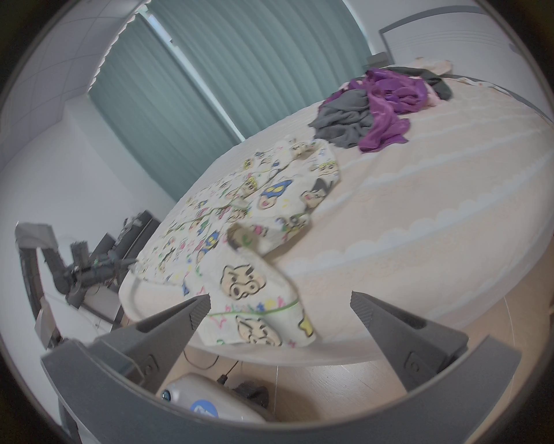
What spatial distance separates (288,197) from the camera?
17.2cm

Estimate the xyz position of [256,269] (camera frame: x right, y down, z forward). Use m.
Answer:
(-0.020, 0.045, 0.136)

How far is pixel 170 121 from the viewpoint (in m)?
1.329

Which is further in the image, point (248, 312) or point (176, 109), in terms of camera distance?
point (176, 109)

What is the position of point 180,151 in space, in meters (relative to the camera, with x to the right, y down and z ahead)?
(-1.257, -0.909, 1.630)

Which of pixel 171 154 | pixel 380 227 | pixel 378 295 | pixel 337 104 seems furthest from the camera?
pixel 171 154

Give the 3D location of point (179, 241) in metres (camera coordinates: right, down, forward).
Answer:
(-0.238, 0.049, 0.325)

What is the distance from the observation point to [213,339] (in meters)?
0.132

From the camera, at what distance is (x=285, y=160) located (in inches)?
11.20

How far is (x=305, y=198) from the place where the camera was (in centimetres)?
17.1

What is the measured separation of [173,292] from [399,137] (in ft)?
1.460

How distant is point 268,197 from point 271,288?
0.111 m

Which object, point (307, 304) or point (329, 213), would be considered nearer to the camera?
point (307, 304)

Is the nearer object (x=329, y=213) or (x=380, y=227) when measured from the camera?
(x=380, y=227)

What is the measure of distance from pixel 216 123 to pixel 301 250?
6.024ft

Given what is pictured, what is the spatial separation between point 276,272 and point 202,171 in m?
2.127

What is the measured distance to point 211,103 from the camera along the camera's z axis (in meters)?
1.244

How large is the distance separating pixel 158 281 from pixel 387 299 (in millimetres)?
382

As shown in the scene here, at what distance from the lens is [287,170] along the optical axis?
268 millimetres

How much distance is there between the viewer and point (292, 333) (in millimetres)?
100

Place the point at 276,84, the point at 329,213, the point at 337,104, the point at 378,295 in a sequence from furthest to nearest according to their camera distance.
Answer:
the point at 276,84 → the point at 337,104 → the point at 329,213 → the point at 378,295

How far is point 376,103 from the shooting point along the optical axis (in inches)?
7.23

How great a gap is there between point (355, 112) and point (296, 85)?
4.806ft
